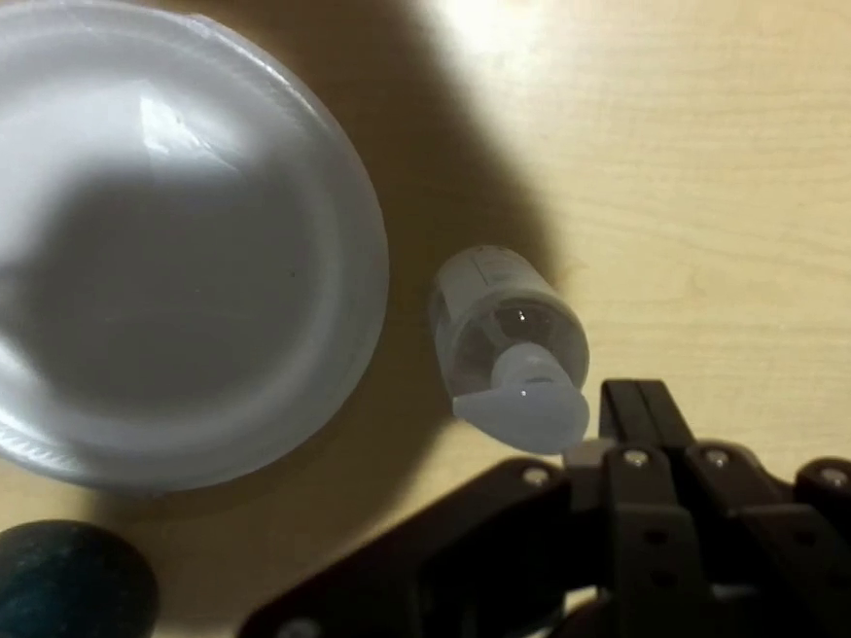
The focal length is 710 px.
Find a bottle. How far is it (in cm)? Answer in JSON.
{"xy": [508, 333], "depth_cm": 26.0}
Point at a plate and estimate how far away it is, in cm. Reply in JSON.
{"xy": [131, 250], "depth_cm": 31.9}
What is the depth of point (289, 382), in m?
0.353
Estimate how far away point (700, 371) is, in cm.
40.4
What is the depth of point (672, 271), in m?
0.380
